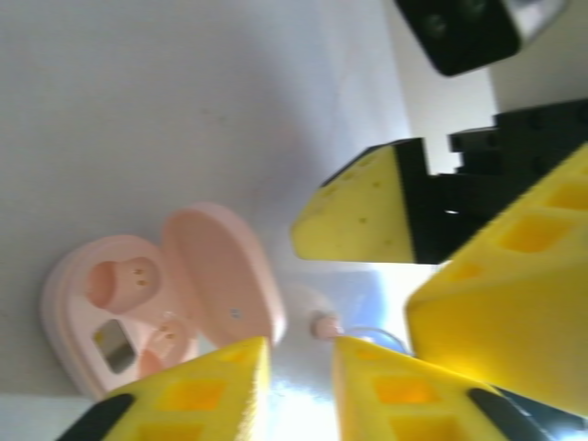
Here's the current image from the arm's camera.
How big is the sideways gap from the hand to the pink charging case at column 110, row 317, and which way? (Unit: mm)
56 left
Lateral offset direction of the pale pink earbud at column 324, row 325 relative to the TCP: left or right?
right
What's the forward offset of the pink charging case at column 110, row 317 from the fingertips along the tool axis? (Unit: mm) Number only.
13
